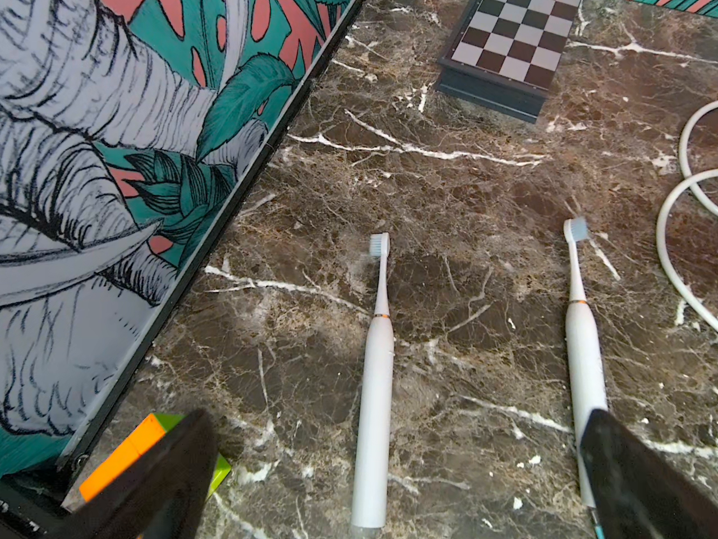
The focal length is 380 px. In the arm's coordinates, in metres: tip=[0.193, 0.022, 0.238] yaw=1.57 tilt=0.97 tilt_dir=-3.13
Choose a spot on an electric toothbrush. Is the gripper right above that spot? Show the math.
Electric toothbrush: at (585, 350)
Going straight down, the gripper lands at: (401, 433)
Offset right in the image ≈ 0.148 m
Offset up in the image ≈ 0.053 m
Image right, in the arm's axes = (cos(yaw), sin(yaw)) = (cos(1.57), sin(1.57)) = (0.001, 1.000)
Image up, in the arm's axes = (-sin(yaw), cos(yaw)) = (-1.000, 0.001)
Move = offset right × image right + offset up × image up = 0.148 × (0.001, 1.000) + 0.053 × (-1.000, 0.001) = (-0.053, 0.148) m
Goal = tip + move = (0.193, 0.022) + (-0.053, 0.148) = (0.140, 0.170) m
Distance to move = √((-0.053)² + 0.148²) = 0.157 m
Lined up (within 0.02 m)? 0.157 ≥ 0.02, so no
